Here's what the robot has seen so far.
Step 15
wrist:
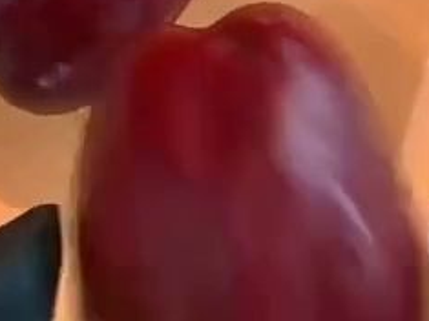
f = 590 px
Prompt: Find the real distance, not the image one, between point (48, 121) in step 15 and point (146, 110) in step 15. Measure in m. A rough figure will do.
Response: ~0.12 meters

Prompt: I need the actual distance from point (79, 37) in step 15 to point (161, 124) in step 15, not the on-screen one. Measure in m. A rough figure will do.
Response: ~0.07 meters

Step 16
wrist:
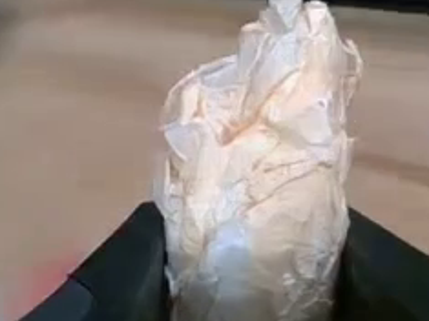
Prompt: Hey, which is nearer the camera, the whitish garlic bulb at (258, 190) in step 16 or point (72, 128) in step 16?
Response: The whitish garlic bulb at (258, 190) in step 16

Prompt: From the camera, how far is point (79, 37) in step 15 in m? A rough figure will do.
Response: ~0.15 meters

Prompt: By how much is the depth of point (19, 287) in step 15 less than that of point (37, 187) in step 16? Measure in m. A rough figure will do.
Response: 0.34 meters

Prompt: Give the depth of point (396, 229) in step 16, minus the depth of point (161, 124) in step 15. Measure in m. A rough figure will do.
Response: 0.19 meters

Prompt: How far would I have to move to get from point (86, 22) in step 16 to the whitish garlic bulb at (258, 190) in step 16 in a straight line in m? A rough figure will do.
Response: ~0.42 meters

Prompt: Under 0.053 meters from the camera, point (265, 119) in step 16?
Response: No

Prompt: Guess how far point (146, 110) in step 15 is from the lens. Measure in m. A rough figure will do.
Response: ~0.10 meters

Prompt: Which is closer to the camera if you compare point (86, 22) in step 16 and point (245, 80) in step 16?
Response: Point (245, 80) in step 16

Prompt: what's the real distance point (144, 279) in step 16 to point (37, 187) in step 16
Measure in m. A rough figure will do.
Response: ~0.37 meters

